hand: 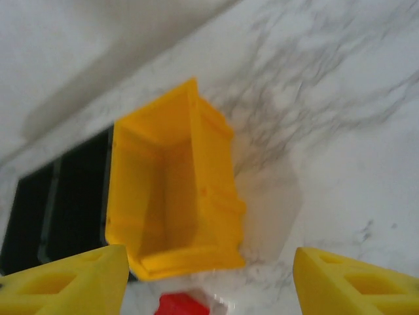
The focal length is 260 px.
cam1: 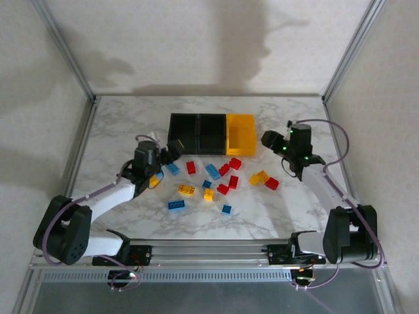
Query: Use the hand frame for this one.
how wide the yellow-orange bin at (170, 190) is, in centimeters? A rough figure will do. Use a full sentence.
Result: Width-wise, the yellow-orange bin at (170, 190) comes in at 13 cm.
